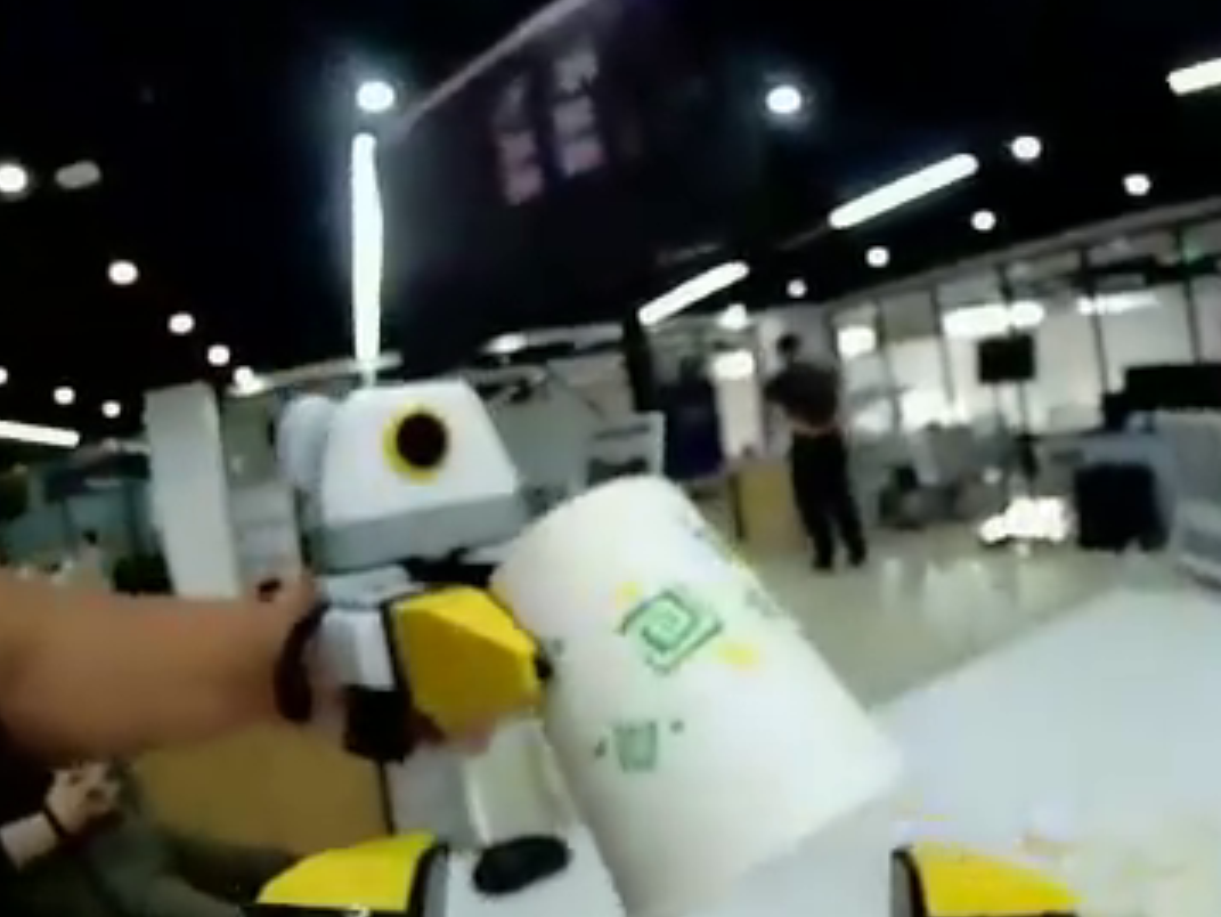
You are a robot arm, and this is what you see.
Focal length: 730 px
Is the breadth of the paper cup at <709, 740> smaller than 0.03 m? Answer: no
